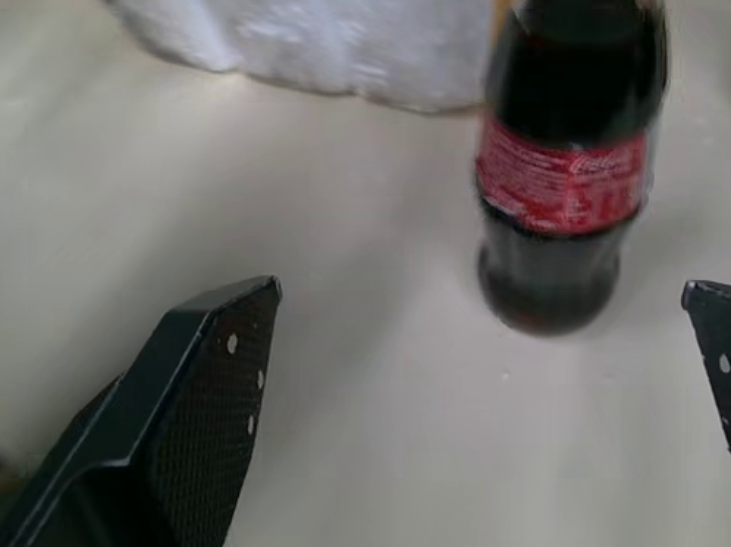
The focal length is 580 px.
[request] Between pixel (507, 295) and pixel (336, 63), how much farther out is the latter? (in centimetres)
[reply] 7.1 cm.
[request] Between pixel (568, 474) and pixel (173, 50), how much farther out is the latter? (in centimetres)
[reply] 13.7 cm.
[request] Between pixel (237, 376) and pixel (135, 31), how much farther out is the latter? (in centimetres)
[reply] 26.6 cm.
